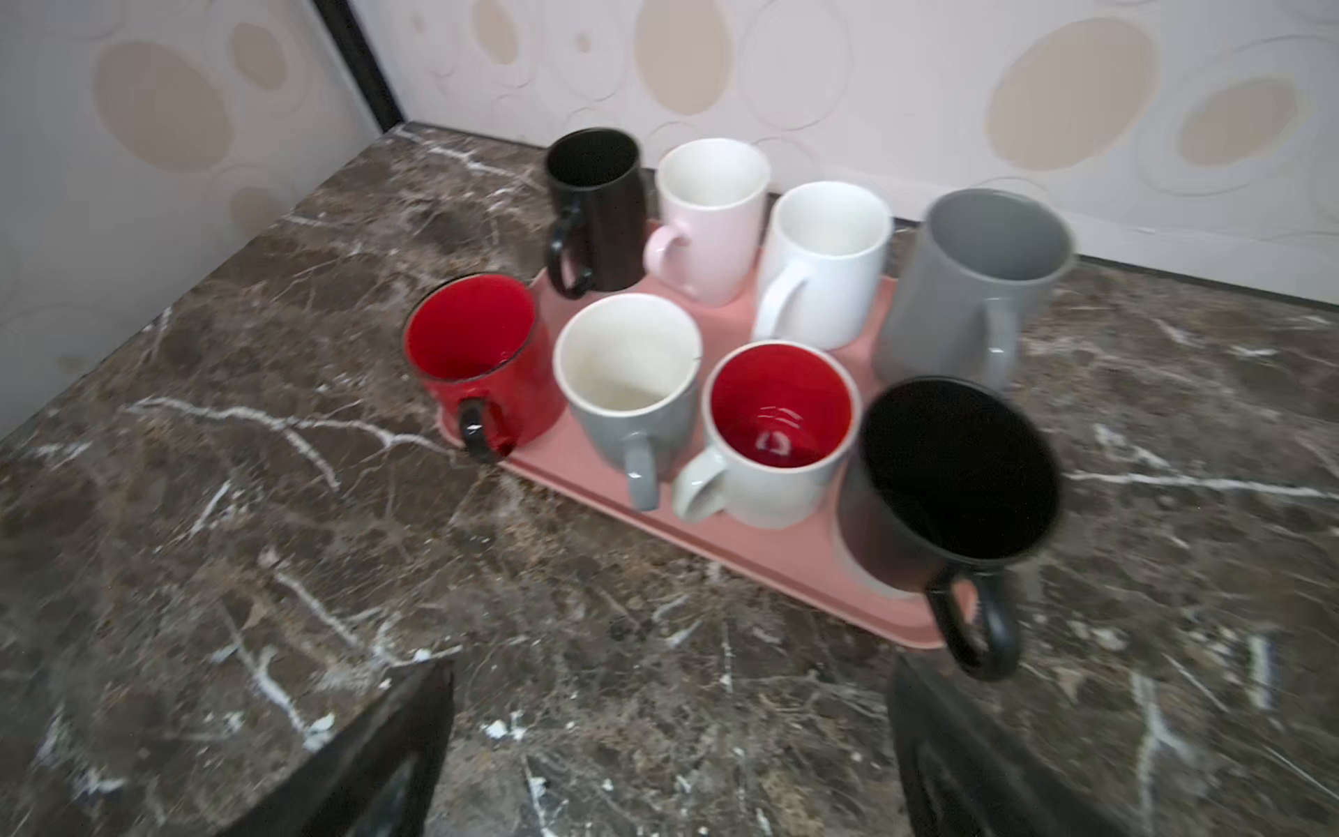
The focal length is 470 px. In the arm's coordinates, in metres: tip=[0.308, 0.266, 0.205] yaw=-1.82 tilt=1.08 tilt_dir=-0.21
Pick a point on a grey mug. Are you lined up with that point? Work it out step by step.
Grey mug: at (978, 284)
Going straight down, the gripper lands at: (693, 733)
Offset right in the picture ≈ 0.166 m
Offset up in the picture ≈ 0.187 m
Picture right, in the arm's axes = (cos(yaw), sin(yaw)) = (cos(-1.82), sin(-1.82)) = (-0.247, -0.969)
Picture up, in the arm's axes = (-sin(yaw), cos(yaw)) = (0.969, -0.247)
Move = offset right × picture right + offset up × picture up = 0.166 × (-0.247, -0.969) + 0.187 × (0.969, -0.247) = (0.140, -0.207) m
Goal = tip + move = (0.308, 0.266) + (0.140, -0.207) = (0.448, 0.059) m
Distance to move = √(0.140² + (-0.207)²) = 0.250 m
Lined up (within 0.02 m)? 0.250 ≥ 0.02, so no
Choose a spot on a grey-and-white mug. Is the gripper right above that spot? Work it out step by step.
Grey-and-white mug: at (625, 378)
Going straight down, the gripper lands at: (693, 733)
Offset right in the picture ≈ -0.035 m
Offset up in the picture ≈ 0.182 m
Picture right, in the arm's axes = (cos(yaw), sin(yaw)) = (cos(-1.82), sin(-1.82)) = (-0.247, -0.969)
Picture up, in the arm's axes = (-sin(yaw), cos(yaw)) = (0.969, -0.247)
Move = offset right × picture right + offset up × picture up = -0.035 × (-0.247, -0.969) + 0.182 × (0.969, -0.247) = (0.185, -0.011) m
Goal = tip + move = (0.308, 0.266) + (0.185, -0.011) = (0.493, 0.255) m
Distance to move = √(0.185² + (-0.011)²) = 0.185 m
Lined up (within 0.02 m)? 0.185 ≥ 0.02, so no
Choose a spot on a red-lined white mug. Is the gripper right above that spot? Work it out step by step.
Red-lined white mug: at (779, 427)
Going straight down, the gripper lands at: (693, 733)
Offset right in the picture ≈ 0.065 m
Offset up in the picture ≈ 0.162 m
Picture right, in the arm's axes = (cos(yaw), sin(yaw)) = (cos(-1.82), sin(-1.82)) = (-0.247, -0.969)
Picture up, in the arm's axes = (-sin(yaw), cos(yaw)) = (0.969, -0.247)
Move = offset right × picture right + offset up × picture up = 0.065 × (-0.247, -0.969) + 0.162 × (0.969, -0.247) = (0.141, -0.103) m
Goal = tip + move = (0.308, 0.266) + (0.141, -0.103) = (0.449, 0.163) m
Distance to move = √(0.141² + (-0.103)²) = 0.175 m
Lined up (within 0.02 m)? 0.175 ≥ 0.02, so no
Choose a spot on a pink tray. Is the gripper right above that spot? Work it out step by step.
Pink tray: at (761, 573)
Going straight down, the gripper lands at: (693, 733)
Offset right in the picture ≈ 0.045 m
Offset up in the picture ≈ 0.078 m
Picture right, in the arm's axes = (cos(yaw), sin(yaw)) = (cos(-1.82), sin(-1.82)) = (-0.247, -0.969)
Picture up, in the arm's axes = (-sin(yaw), cos(yaw)) = (0.969, -0.247)
Move = offset right × picture right + offset up × picture up = 0.045 × (-0.247, -0.969) + 0.078 × (0.969, -0.247) = (0.064, -0.063) m
Goal = tip + move = (0.308, 0.266) + (0.064, -0.063) = (0.372, 0.203) m
Distance to move = √(0.064² + (-0.063)²) = 0.090 m
Lined up (within 0.02 m)? 0.090 ≥ 0.02, so no
